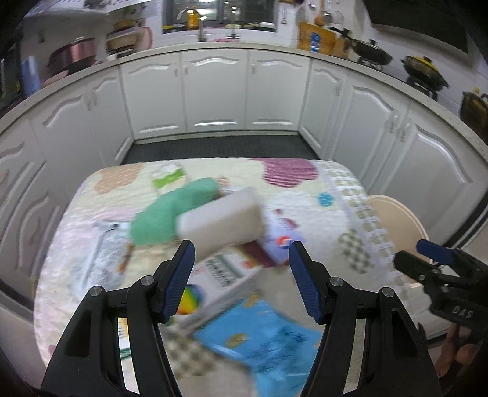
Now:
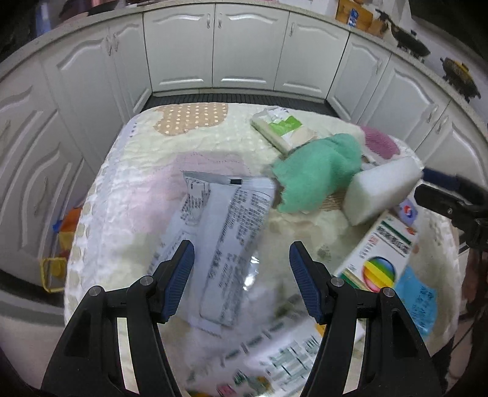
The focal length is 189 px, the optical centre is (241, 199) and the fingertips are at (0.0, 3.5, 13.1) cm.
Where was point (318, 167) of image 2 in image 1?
[157, 212]
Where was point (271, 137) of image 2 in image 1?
[156, 190]
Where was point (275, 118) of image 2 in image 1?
[165, 173]
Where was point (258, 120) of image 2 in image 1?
[151, 178]
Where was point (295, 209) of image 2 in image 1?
[145, 244]
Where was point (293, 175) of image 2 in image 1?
[138, 220]
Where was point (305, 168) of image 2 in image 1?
[147, 212]
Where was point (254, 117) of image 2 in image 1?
[152, 175]
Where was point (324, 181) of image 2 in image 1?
[163, 221]
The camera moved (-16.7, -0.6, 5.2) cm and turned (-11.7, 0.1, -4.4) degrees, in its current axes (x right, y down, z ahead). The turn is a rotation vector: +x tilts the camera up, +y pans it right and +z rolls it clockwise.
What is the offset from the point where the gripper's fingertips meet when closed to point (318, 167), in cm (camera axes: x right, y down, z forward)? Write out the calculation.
Match in image 1: (157, 212)
Lens distortion: too large to triangulate
Depth ≈ 15.4 cm
Right of the camera ≈ 6.7 cm
Down from the camera ≈ -2.9 cm
Offset = (right, down, depth) - fingertips = (6.7, -2.9, 15.4) - (0.0, 3.5, 13.1) = (6.7, -6.4, 2.3) cm
Between the fingers? no
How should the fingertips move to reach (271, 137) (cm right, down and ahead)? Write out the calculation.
Match in image 1: (156, 190)
Lens distortion: too large to triangulate
Depth ≈ 21.4 cm
Right of the camera ≈ 3.6 cm
Down from the camera ≈ -7.4 cm
Offset = (right, down, depth) - fingertips = (3.6, -7.4, 21.4) - (0.0, 3.5, 13.1) = (3.6, -10.9, 8.3) cm
Between the fingers? no
